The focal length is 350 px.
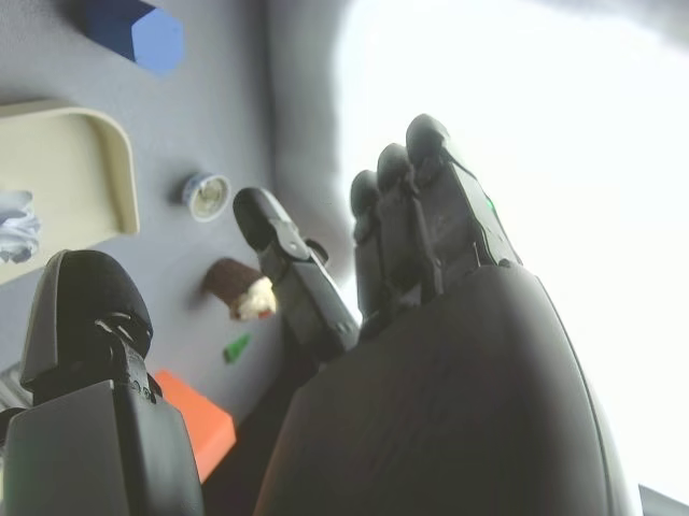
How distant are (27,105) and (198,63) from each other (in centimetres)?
11.1

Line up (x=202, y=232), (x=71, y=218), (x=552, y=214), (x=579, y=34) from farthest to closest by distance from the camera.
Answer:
(x=202, y=232) → (x=552, y=214) → (x=71, y=218) → (x=579, y=34)

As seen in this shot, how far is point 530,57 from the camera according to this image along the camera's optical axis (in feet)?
0.64

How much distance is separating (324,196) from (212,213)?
4.62 inches

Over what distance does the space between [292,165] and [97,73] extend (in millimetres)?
194

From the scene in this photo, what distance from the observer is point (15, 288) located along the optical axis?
0.19 m

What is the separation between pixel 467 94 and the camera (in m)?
0.23

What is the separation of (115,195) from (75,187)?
2.6 cm

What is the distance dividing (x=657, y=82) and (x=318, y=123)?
243 mm

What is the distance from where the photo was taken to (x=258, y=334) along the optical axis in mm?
585

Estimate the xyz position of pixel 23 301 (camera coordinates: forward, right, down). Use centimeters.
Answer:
(20.2, -20.1, 1.6)

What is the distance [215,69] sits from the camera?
25.7 cm

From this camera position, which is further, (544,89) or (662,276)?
(662,276)

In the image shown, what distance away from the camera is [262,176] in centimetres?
37.5

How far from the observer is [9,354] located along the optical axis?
0.678 ft

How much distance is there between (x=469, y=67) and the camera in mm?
220

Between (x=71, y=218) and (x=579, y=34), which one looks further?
(x=71, y=218)

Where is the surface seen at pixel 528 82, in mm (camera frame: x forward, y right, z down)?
(207, 94, -113)

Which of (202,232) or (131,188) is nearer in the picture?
(131,188)

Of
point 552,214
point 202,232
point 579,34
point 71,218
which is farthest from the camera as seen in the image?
point 202,232

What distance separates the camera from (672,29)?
0.545 ft

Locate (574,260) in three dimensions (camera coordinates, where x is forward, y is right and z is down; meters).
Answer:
(0.295, 0.171, -0.012)

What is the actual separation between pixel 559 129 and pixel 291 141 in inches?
9.37
